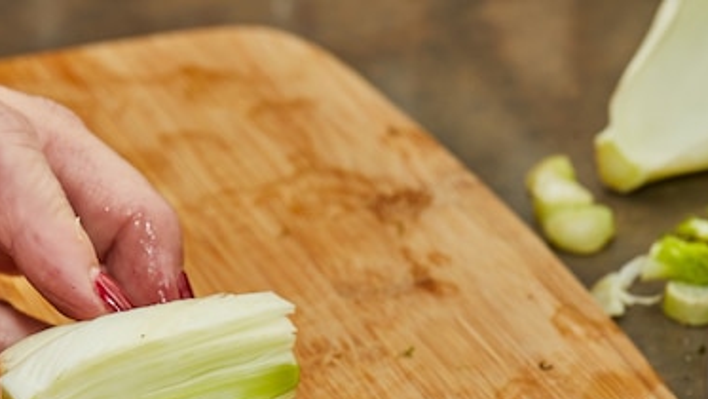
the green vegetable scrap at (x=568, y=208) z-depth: 70.4 centimeters
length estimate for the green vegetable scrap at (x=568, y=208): 3.0 centimeters
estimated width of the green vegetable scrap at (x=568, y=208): 1.7 centimeters
